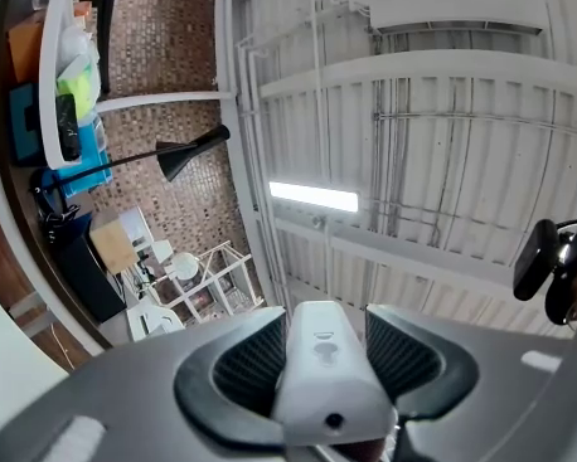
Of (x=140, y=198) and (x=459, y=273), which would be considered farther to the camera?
(x=140, y=198)

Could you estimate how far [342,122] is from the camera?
1.91 meters

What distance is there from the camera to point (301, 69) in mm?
1899

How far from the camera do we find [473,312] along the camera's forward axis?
164.0cm

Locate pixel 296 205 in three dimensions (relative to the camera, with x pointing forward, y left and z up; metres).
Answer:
(2.921, -0.123, 0.389)

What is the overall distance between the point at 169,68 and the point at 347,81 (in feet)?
6.98

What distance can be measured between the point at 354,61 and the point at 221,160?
211.1 cm

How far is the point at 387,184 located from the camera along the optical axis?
1.86m

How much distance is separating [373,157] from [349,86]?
849 millimetres

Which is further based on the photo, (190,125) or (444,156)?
(190,125)

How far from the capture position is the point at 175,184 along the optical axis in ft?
7.42

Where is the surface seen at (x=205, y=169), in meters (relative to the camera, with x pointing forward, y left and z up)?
(2.489, 1.151, 0.826)

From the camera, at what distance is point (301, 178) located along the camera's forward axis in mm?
2656

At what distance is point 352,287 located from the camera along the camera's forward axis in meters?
2.98

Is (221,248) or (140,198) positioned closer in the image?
(140,198)

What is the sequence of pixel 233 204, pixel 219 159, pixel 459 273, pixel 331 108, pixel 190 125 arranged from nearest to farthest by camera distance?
pixel 459 273, pixel 331 108, pixel 190 125, pixel 219 159, pixel 233 204

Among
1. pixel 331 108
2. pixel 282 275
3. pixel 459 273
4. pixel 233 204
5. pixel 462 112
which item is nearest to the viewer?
pixel 462 112

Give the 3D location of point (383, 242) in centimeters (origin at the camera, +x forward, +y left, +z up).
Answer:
(203.3, -109.4, -14.6)

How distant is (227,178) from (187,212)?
2.484ft

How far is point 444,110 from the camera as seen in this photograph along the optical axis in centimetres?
114.7

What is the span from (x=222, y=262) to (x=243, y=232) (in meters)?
0.60

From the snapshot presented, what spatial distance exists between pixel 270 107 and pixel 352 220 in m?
2.04

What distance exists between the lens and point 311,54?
1712 millimetres
